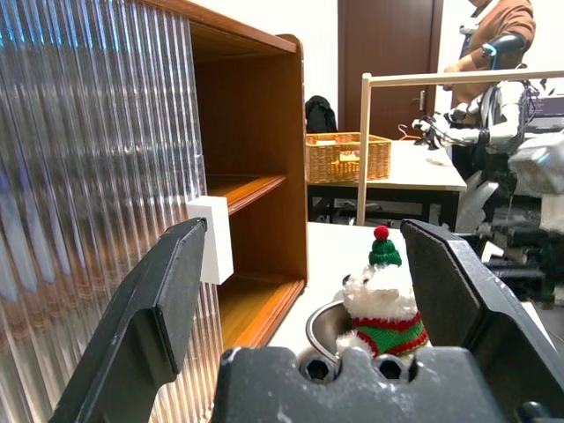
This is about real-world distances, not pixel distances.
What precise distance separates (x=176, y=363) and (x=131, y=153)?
0.496 feet

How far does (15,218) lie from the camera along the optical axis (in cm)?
14.1

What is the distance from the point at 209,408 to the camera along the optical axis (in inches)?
11.08

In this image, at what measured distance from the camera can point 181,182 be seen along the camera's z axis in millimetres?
242

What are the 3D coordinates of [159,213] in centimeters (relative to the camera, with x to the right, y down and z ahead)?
(-7.8, 0.0, 22.3)

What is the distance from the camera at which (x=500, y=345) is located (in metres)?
0.071

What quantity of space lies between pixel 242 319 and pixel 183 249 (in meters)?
0.356

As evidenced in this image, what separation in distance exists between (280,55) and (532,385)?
0.442m

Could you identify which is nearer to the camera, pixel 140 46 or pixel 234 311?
pixel 140 46

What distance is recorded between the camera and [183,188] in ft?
0.797

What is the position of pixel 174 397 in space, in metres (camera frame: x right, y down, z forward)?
(-0.076, 0.131, 0.244)

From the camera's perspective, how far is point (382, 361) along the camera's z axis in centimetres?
6.4

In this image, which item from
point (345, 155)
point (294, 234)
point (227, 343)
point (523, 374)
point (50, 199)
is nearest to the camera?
point (523, 374)

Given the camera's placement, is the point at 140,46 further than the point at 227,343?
No

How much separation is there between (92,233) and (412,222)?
15.2 cm

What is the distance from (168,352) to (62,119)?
13.3cm

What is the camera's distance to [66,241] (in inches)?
6.39

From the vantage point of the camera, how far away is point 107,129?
18.2 cm

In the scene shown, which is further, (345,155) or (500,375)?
(345,155)

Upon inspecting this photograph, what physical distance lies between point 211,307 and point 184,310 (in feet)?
0.678

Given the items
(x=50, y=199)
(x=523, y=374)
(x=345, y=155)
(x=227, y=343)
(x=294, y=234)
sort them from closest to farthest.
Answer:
(x=523, y=374)
(x=50, y=199)
(x=227, y=343)
(x=294, y=234)
(x=345, y=155)

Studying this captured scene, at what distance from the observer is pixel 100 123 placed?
177 mm

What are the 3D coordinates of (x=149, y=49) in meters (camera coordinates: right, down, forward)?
(-0.080, -0.099, 0.207)
